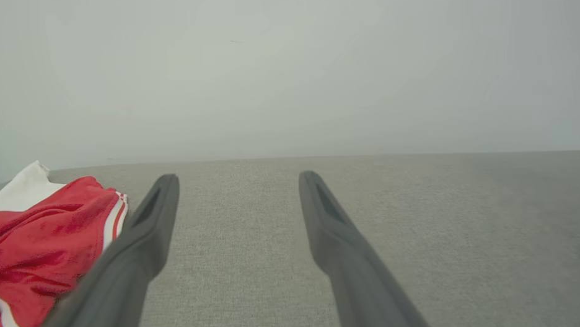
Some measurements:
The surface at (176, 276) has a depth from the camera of 251 mm.
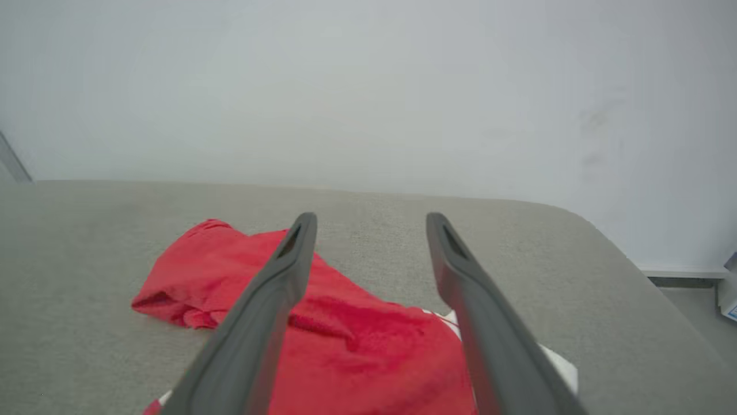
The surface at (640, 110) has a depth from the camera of 525 mm.
